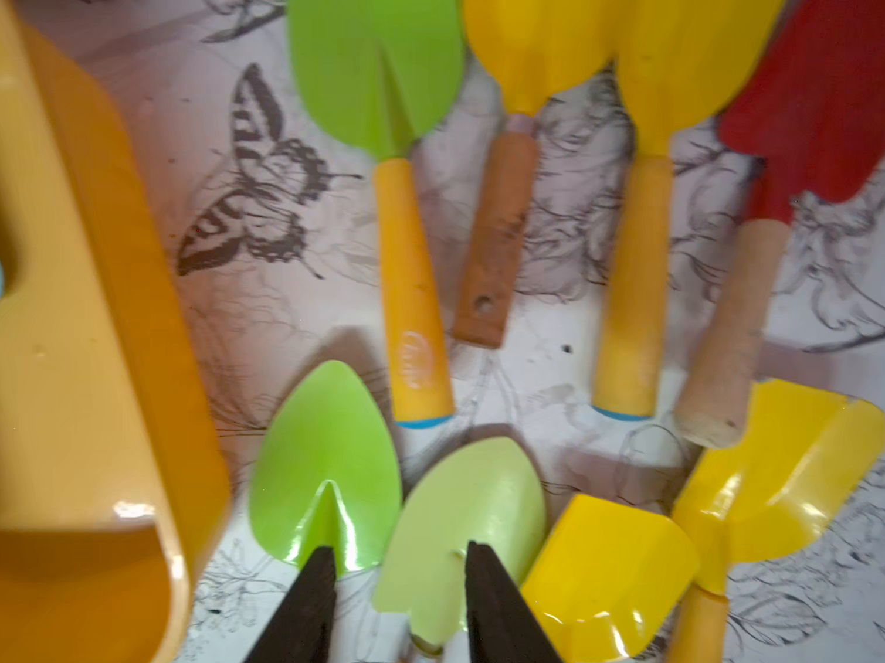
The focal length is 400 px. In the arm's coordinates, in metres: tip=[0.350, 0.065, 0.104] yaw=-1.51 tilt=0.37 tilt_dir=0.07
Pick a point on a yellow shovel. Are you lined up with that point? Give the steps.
Yellow shovel: at (688, 50)
Going straight down, the gripper lands at: (406, 437)
Gap right in the image ≈ 0.113 m
Gap up in the image ≈ 0.157 m
Image right, in the arm's axes = (cos(yaw), sin(yaw)) = (cos(-1.51), sin(-1.51)) = (0.061, -0.998)
Image up, in the arm's axes = (-sin(yaw), cos(yaw)) = (0.998, 0.061)
Move = gap right · image right + gap up · image up = 0.113 · (0.061, -0.998) + 0.157 · (0.998, 0.061) = (0.164, -0.103) m
Target = tip + move = (0.350, 0.065) + (0.164, -0.103) = (0.514, -0.038) m
Distance to move = √(0.164² + (-0.103)²) = 0.194 m
Lined up (within 0.02 m)? 0.194 ≥ 0.02, so no
